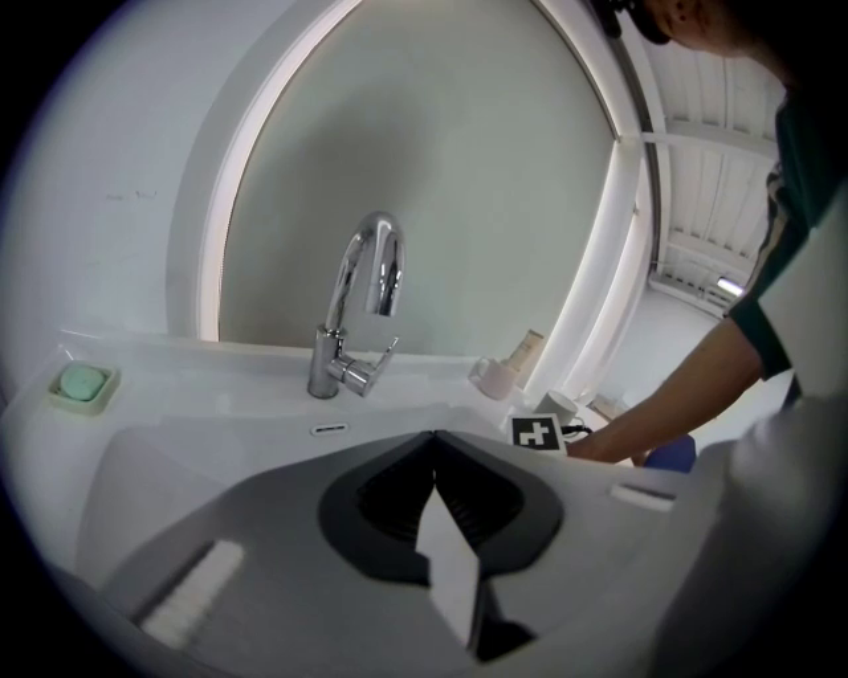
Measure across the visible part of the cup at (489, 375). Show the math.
Actual size ≈ 11.6 cm
Edge pixels: (473, 368), (512, 387)
Size in pixels = sqrt((512 - 473)^2 + (387 - 368)^2) = 43 px
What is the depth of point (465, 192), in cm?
48.4
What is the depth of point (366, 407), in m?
0.299
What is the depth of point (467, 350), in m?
0.765
